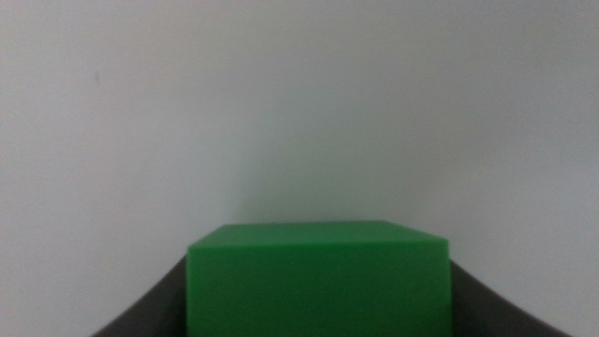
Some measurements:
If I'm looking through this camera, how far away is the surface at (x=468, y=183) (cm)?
14.8
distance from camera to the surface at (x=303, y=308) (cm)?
8.8
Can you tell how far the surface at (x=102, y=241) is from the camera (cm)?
13.7
